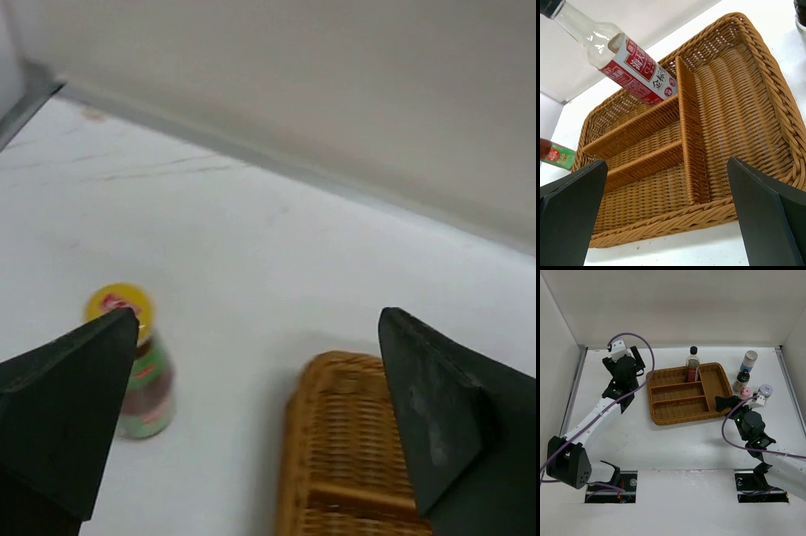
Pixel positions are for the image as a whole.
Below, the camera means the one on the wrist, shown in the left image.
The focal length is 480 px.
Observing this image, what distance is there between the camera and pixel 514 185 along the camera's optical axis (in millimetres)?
504

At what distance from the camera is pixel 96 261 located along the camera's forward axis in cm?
45.7

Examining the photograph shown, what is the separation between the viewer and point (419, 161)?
1.691 feet

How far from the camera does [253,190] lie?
0.534m

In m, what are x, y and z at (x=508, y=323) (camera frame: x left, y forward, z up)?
(-0.254, 0.500, -0.059)

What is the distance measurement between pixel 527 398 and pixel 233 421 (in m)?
0.352

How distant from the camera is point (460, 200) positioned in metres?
0.547

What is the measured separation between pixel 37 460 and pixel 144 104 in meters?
0.542

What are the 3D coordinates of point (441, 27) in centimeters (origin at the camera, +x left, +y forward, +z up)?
(-14.4, 38.8, 19.8)

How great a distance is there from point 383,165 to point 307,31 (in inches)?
6.89

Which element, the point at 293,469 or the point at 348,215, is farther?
the point at 348,215

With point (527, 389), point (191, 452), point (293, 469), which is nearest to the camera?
point (527, 389)

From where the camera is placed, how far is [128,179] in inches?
20.20

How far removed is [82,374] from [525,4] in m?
0.408

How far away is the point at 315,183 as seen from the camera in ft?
1.819

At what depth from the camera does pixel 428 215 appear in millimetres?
560

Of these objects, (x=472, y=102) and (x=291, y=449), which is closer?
(x=291, y=449)

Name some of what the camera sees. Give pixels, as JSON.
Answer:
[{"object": "yellow-capped red sauce bottle", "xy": [137, 376]}]
